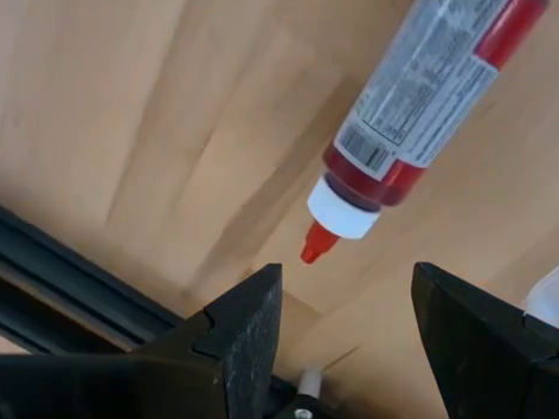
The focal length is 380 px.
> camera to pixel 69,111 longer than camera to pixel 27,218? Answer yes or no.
No
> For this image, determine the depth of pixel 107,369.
3.6 cm
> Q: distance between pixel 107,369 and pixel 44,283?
21.4 cm
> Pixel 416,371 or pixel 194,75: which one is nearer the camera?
Pixel 194,75
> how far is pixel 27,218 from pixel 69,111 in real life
7.6 cm
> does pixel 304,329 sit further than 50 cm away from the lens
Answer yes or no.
No
